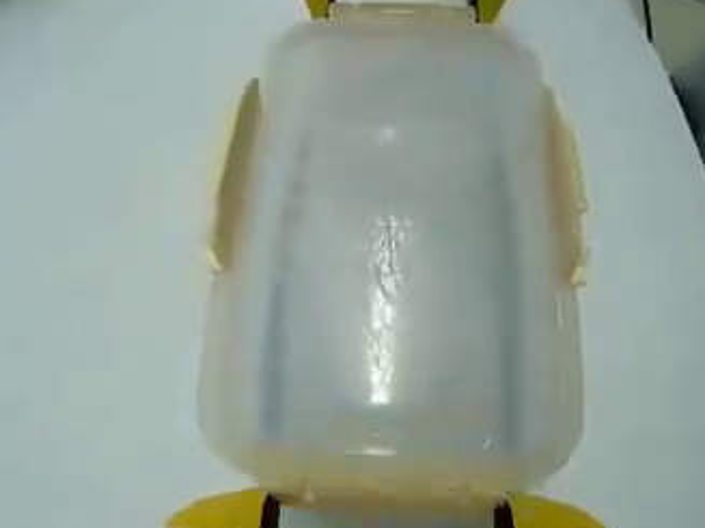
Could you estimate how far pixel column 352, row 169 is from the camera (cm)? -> The depth is 22.6 cm.
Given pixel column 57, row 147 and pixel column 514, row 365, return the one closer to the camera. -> That would be pixel column 514, row 365.
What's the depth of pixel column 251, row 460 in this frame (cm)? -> Roughly 17.9 cm from the viewpoint.
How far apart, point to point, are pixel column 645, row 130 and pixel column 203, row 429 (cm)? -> ~29.6 cm
